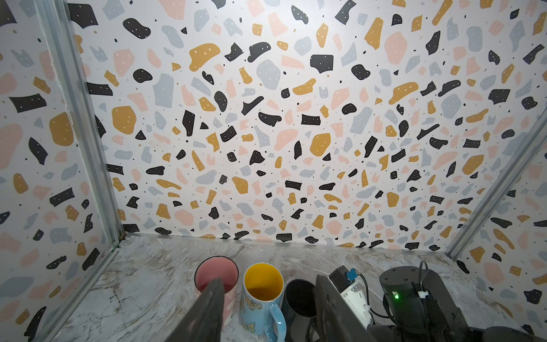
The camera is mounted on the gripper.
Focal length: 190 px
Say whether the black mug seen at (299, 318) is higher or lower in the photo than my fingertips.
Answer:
Lower
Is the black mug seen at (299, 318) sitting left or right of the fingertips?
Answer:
Right
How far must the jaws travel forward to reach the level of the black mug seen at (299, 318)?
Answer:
161 mm
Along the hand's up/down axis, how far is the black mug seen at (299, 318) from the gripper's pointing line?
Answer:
Down: 308 mm
